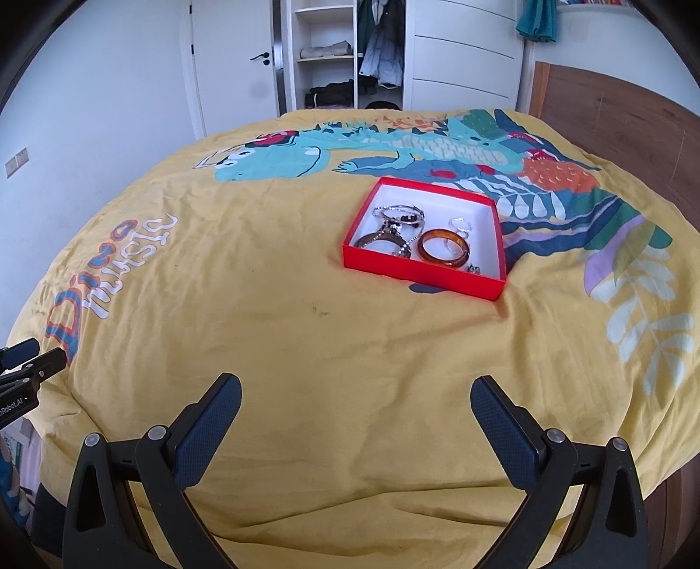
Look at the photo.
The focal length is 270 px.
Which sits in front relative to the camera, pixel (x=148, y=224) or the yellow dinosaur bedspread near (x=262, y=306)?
the yellow dinosaur bedspread near (x=262, y=306)
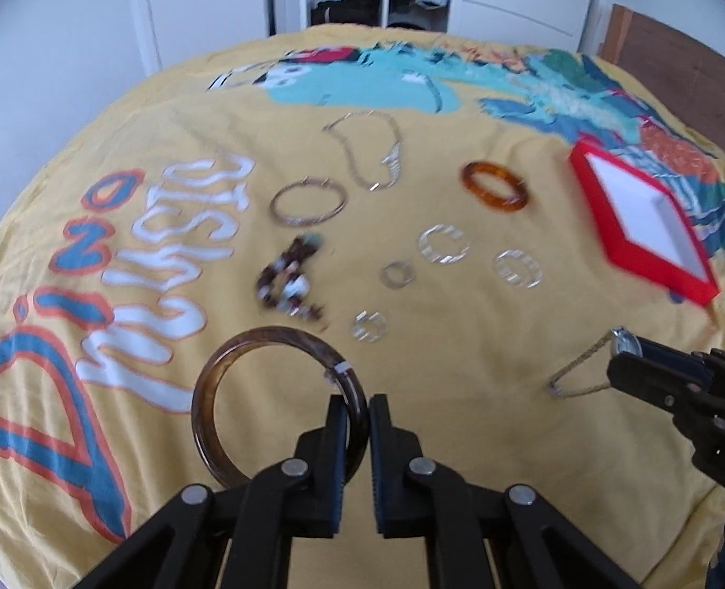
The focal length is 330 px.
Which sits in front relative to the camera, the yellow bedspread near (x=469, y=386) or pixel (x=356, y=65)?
the yellow bedspread near (x=469, y=386)
